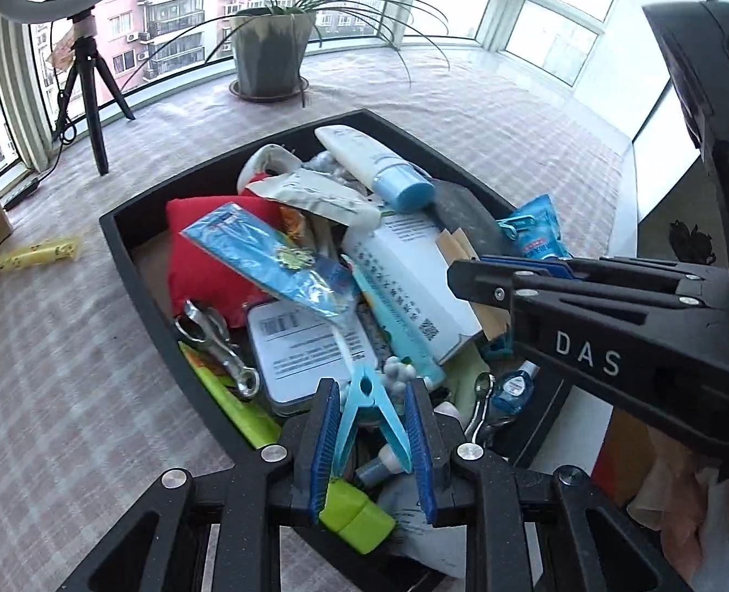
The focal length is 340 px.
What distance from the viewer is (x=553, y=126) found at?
67.8cm

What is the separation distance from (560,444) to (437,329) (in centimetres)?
16.4

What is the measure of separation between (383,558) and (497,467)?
146mm

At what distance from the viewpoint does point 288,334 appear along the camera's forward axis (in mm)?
199

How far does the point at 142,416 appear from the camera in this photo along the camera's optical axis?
0.188 metres

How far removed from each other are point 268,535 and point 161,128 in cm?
52.2

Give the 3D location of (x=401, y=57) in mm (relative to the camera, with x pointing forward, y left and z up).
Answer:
(723, -95, 635)

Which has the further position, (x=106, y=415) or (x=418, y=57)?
(x=418, y=57)

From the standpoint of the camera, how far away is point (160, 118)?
396 mm

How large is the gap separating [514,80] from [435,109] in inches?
25.07

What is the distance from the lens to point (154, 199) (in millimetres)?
248

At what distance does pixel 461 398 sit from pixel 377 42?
0.951m

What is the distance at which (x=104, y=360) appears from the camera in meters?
0.201

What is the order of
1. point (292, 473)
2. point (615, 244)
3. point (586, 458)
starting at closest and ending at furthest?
point (292, 473), point (586, 458), point (615, 244)

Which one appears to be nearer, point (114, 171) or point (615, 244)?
point (114, 171)

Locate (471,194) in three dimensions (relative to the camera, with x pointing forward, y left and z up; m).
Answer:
(0.311, -0.105, 0.101)

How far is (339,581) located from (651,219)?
804 mm

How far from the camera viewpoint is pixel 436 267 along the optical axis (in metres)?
0.232

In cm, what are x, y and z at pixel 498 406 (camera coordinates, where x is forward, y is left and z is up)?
(22.1, -9.7, -8.1)

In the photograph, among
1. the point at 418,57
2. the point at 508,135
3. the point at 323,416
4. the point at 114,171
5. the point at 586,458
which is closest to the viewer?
the point at 323,416

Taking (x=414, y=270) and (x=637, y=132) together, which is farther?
(x=637, y=132)

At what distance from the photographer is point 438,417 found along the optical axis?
0.306ft

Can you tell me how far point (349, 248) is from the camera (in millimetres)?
245
